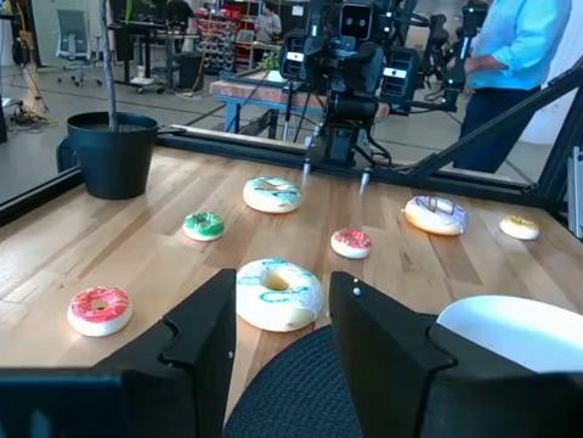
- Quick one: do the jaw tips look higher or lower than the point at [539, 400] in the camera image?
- higher
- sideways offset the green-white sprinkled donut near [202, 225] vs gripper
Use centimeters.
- left: 7.6 centimeters
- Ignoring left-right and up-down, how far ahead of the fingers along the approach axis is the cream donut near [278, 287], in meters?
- 0.231 meters
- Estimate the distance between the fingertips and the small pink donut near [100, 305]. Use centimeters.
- 25.8 centimeters
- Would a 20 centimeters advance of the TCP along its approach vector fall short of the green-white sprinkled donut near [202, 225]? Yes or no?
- yes
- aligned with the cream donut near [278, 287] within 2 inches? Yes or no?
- no
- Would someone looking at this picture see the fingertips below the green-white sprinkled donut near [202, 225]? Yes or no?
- yes
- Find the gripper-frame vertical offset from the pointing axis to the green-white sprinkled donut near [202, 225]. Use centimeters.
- down: 11.0 centimeters
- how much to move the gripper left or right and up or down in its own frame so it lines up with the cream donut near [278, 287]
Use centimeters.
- right: 1.0 centimeters, then down: 12.8 centimeters
